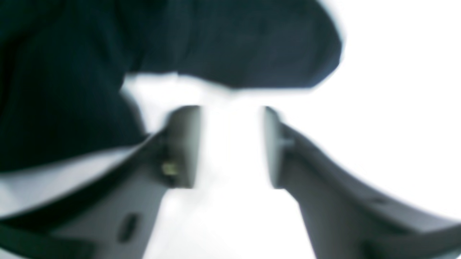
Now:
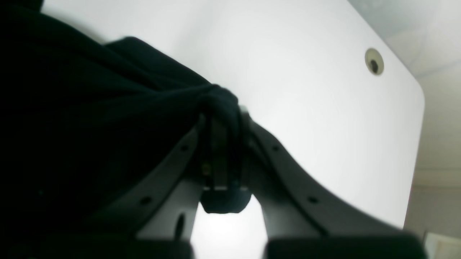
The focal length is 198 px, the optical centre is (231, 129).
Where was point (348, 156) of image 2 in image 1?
out of view
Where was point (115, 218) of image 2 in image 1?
on the gripper
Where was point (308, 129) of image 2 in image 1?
[422, 42]
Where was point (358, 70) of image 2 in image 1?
out of view
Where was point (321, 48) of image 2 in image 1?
out of view
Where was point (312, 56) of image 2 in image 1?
out of view
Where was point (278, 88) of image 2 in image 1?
out of view
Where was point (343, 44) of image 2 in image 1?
out of view
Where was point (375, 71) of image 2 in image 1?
out of view
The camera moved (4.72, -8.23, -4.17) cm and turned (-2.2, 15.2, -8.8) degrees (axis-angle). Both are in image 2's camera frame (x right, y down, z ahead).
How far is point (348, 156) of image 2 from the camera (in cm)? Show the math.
In image 1: out of view, so can't triangulate
Estimated depth ≈ 35.0 cm
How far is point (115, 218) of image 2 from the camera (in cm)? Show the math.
In image 1: it moves with the camera, so can't triangulate
Estimated depth ≈ 5.1 cm
